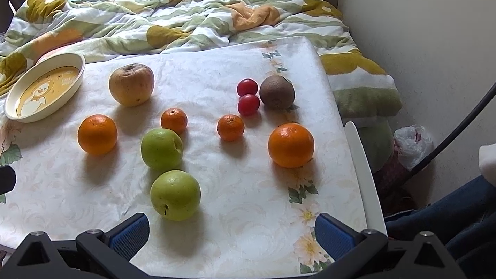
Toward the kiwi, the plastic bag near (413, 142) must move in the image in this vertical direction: up.
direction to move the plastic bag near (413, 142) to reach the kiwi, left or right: left
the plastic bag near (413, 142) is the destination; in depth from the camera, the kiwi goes farther
